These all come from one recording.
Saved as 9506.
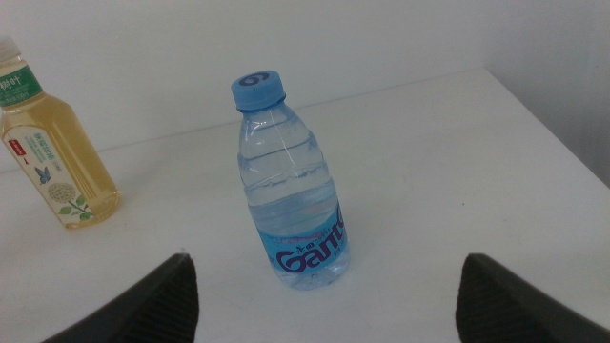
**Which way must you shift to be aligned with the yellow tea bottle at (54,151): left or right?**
left

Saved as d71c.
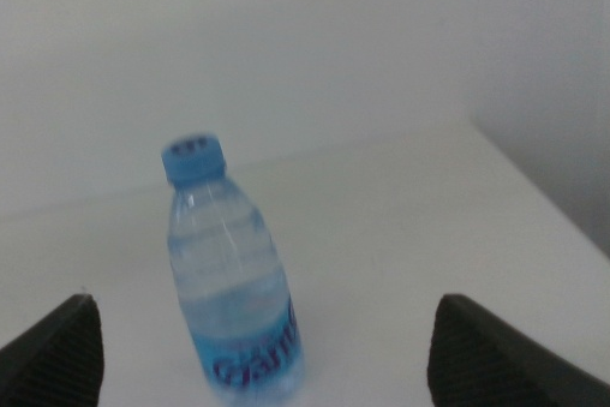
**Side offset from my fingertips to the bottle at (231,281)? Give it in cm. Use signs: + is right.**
-0.9

